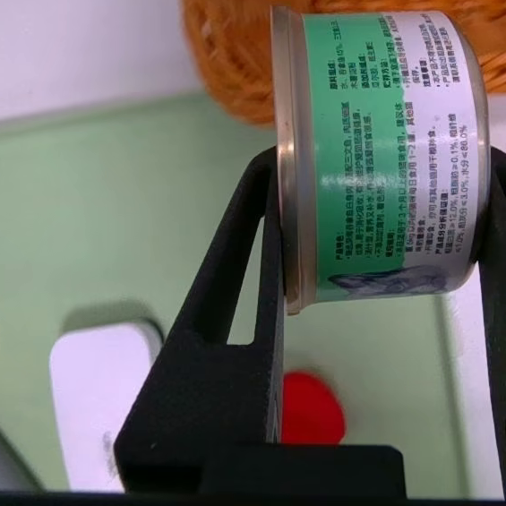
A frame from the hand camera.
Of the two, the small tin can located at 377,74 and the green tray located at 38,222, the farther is the green tray.
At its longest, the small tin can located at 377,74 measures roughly 5 centimeters.
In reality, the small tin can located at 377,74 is 4 centimeters wide.
